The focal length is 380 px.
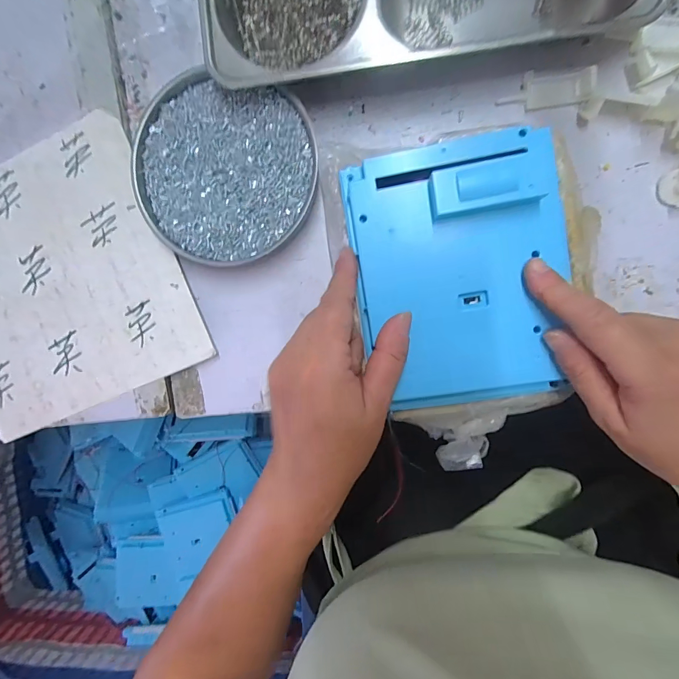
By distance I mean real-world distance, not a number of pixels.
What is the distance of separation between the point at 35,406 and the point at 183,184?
0.234m

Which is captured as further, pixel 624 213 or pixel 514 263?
pixel 624 213

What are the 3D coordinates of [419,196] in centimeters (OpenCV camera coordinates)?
(4.8, -8.6, 22.9)

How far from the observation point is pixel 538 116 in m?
0.268

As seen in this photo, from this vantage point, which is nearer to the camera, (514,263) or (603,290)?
(514,263)

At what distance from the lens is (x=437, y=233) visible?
230mm

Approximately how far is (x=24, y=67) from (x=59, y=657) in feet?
3.488

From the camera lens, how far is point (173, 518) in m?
0.672

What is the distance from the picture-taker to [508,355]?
0.776 feet

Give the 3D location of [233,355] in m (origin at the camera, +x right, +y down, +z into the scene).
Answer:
(-0.086, 0.013, 0.311)

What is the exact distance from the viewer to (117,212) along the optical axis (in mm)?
304

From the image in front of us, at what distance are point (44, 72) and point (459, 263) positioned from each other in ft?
1.163

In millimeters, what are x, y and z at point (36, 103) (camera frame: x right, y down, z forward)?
(-244, -190, 306)

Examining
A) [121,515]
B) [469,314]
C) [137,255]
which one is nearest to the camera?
[469,314]

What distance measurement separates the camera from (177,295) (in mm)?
302

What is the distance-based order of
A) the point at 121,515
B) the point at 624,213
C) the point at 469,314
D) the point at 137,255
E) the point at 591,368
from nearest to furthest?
the point at 591,368
the point at 469,314
the point at 624,213
the point at 137,255
the point at 121,515

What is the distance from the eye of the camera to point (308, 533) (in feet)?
0.743

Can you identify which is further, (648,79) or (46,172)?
(46,172)

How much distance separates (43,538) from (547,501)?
1.177m

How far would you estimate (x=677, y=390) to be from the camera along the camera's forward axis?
17.9cm

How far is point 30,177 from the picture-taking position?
1.026ft

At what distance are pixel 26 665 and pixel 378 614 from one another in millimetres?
1026
